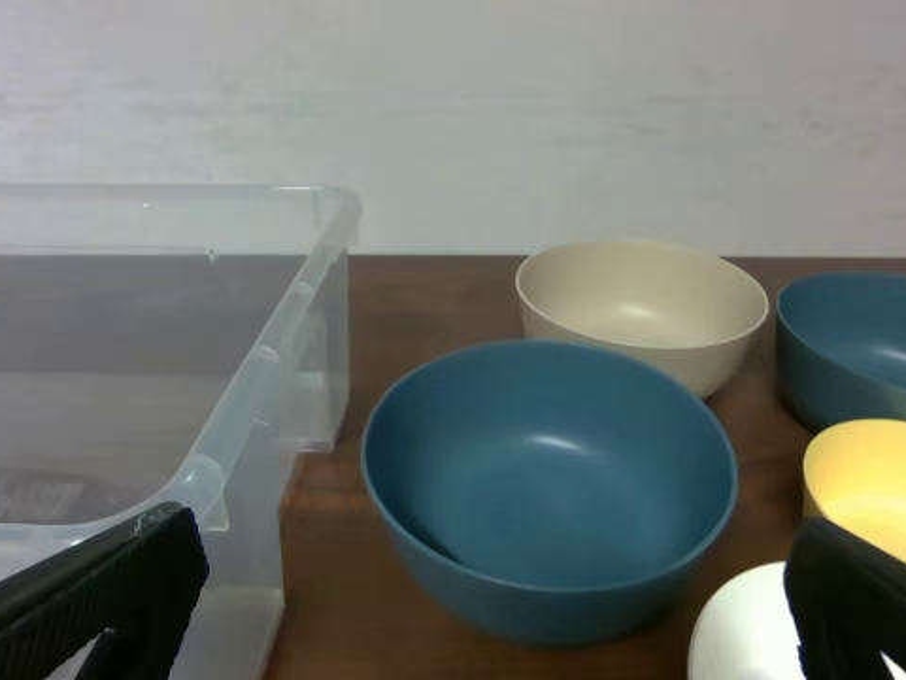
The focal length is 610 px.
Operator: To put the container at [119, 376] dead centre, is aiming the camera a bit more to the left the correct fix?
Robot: Yes
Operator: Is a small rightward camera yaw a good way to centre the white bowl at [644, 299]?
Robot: Yes
